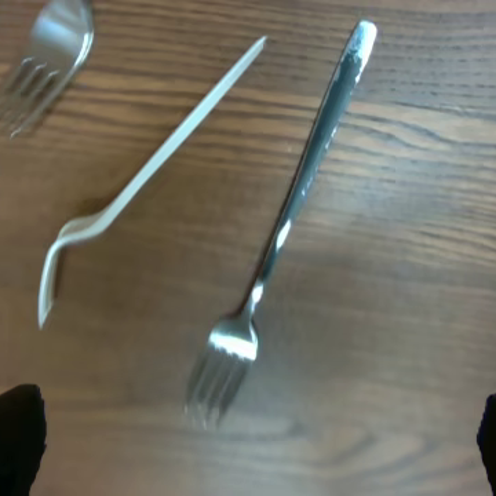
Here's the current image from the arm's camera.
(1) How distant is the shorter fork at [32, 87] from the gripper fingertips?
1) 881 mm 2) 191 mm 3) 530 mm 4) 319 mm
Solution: 2
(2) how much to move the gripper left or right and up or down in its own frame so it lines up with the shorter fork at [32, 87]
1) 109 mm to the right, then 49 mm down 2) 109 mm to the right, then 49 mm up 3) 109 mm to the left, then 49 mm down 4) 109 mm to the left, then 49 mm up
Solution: 4
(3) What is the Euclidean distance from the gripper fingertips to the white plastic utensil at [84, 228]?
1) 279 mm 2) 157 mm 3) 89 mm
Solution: 2
